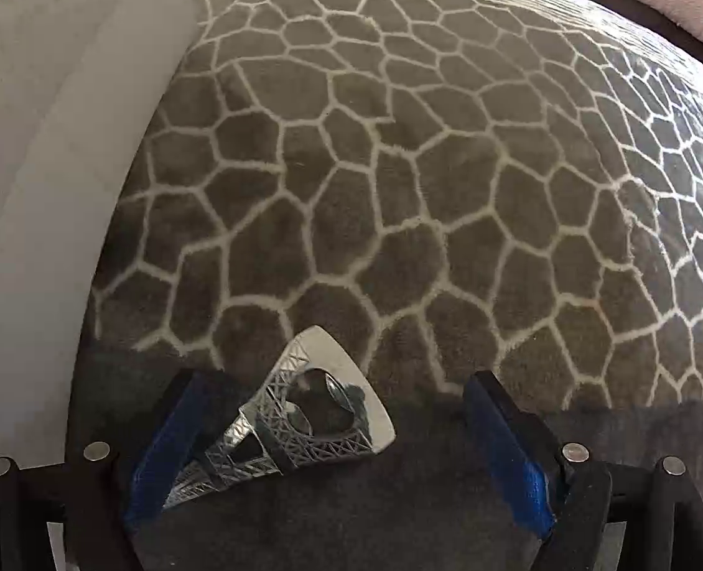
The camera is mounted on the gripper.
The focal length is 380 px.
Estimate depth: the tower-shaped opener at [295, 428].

112 mm

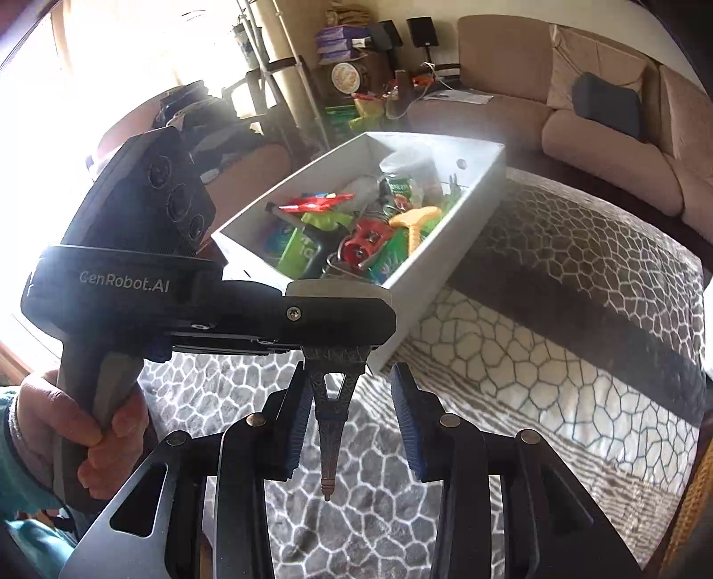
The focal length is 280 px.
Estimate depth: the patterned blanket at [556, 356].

237 mm

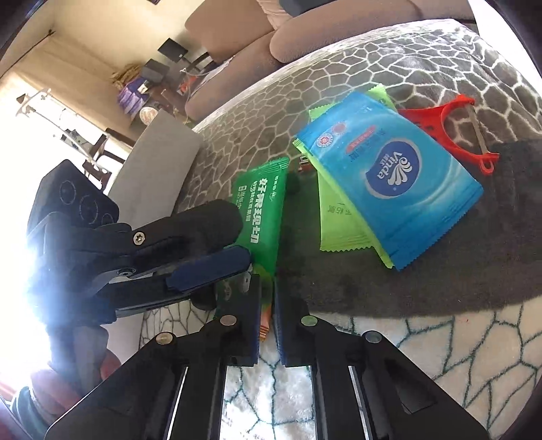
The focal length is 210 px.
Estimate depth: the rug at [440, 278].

70 mm

